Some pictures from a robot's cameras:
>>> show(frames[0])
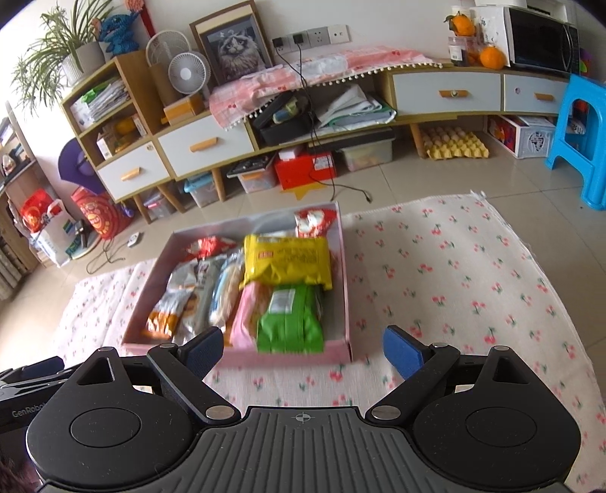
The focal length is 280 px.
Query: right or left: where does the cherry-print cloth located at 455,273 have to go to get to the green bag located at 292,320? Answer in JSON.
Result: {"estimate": "left"}
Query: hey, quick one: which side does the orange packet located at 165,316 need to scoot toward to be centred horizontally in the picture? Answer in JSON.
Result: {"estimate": "right"}
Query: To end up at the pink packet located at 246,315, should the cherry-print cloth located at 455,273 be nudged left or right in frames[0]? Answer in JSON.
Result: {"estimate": "left"}
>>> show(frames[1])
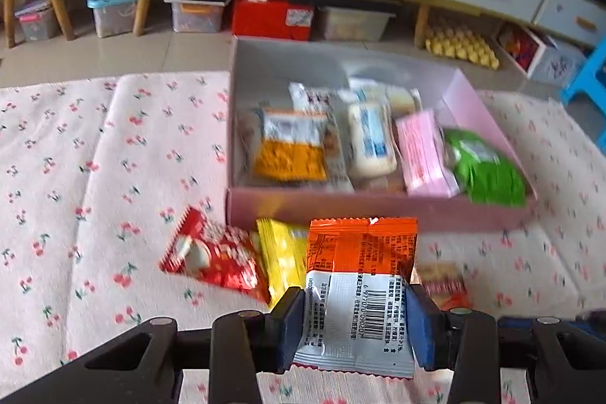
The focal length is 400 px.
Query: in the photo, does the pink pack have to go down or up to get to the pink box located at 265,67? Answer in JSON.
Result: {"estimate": "up"}
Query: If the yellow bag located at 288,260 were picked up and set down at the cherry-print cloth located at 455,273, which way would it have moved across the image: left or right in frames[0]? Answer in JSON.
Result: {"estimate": "right"}
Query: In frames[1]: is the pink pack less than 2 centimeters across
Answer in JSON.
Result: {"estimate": false}
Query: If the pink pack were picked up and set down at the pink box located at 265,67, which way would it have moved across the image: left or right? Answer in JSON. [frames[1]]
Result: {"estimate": "left"}
